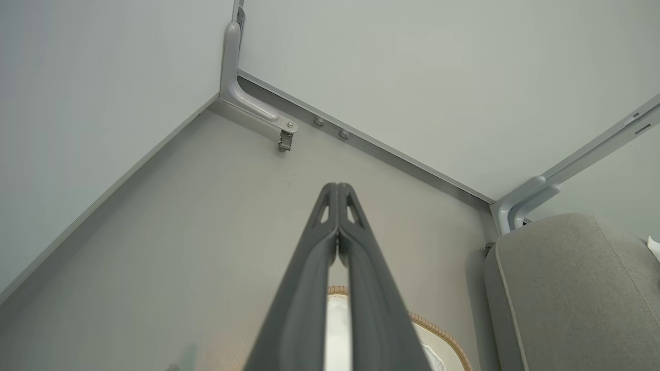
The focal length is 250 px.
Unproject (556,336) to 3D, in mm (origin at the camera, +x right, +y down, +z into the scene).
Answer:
(431, 274, 449)

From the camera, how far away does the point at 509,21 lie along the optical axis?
1.741ft

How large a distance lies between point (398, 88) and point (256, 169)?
0.450 m

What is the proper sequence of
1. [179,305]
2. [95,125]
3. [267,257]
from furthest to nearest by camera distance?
[267,257] → [179,305] → [95,125]

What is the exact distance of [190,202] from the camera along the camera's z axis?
54.4 cm

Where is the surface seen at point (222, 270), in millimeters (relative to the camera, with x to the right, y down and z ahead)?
(-212, 151, 489)

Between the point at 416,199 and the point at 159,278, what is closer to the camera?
the point at 159,278

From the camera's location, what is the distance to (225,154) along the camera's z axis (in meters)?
0.659

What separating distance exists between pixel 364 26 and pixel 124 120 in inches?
21.71

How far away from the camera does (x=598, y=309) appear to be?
1.351 ft

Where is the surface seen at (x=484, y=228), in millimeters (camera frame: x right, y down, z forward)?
(575, 126, 918)

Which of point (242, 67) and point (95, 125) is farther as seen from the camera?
point (242, 67)

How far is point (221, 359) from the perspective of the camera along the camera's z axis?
40.6 cm

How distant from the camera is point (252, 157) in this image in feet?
2.259

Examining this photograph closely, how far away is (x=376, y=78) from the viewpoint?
0.687 m

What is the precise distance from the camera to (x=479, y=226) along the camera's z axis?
0.906 m

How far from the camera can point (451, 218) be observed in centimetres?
87.5

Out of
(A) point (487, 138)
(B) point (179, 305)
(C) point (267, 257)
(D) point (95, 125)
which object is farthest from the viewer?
(A) point (487, 138)

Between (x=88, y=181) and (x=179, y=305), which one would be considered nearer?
(x=88, y=181)

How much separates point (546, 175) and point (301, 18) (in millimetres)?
868

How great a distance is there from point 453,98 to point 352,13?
34.2 centimetres

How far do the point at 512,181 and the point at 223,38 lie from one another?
94.0 centimetres

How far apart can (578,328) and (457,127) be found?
0.547 metres
